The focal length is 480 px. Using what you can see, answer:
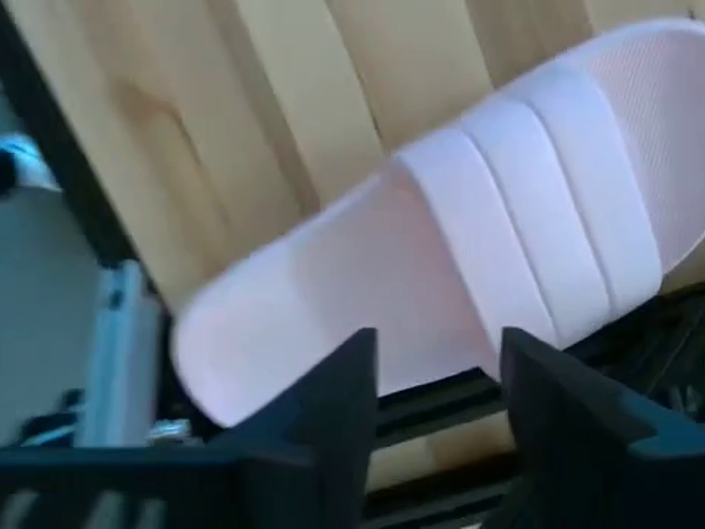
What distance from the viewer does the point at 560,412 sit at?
2.85 inches

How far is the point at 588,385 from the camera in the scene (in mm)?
72

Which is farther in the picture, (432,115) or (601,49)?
(432,115)

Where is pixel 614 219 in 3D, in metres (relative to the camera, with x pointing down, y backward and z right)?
(-0.016, -0.164, 0.095)

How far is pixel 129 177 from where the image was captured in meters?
0.24

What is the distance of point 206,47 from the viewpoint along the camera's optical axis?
213 millimetres

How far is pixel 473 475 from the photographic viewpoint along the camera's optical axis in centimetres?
23.4

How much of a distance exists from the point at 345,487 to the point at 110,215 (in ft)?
0.70

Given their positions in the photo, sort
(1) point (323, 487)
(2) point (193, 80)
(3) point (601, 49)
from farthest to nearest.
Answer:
1. (2) point (193, 80)
2. (3) point (601, 49)
3. (1) point (323, 487)

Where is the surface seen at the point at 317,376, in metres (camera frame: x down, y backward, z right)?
(0.018, -0.079, -0.005)

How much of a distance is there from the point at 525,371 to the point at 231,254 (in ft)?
0.58

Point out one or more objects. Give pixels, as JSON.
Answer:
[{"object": "pale pink foam slide", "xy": [495, 250]}]

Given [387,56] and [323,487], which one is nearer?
[323,487]

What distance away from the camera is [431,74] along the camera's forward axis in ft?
0.65

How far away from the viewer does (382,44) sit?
0.653 feet

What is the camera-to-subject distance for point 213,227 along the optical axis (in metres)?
0.23

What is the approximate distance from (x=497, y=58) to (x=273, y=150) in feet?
0.34

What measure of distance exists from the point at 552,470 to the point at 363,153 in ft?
0.53
